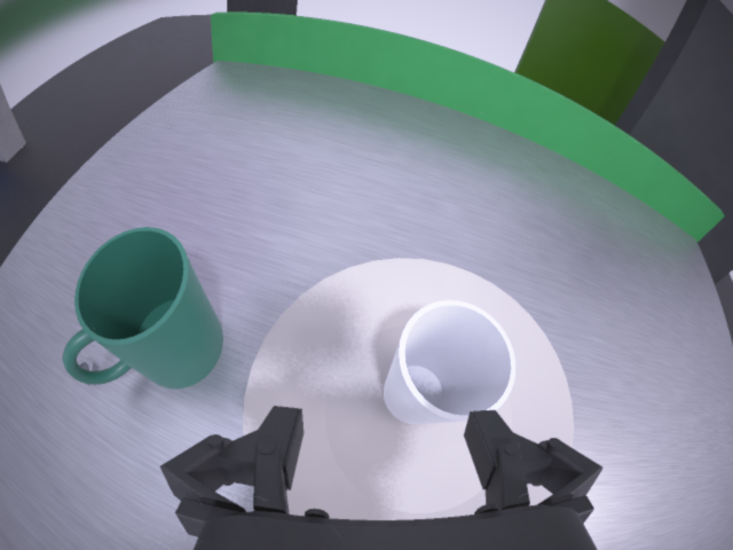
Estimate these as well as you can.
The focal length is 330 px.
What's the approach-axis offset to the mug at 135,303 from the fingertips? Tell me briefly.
0.11 meters more.
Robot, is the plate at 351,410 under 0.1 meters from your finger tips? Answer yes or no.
No
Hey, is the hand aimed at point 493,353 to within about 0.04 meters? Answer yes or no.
No
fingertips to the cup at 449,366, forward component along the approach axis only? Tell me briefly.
The cup at 449,366: 0.11 meters.
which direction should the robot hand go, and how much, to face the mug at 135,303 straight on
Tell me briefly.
0.18 meters left and 0.00 meters up.
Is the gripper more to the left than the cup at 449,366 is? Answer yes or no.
Yes
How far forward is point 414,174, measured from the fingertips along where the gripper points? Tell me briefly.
Around 0.31 meters forward.
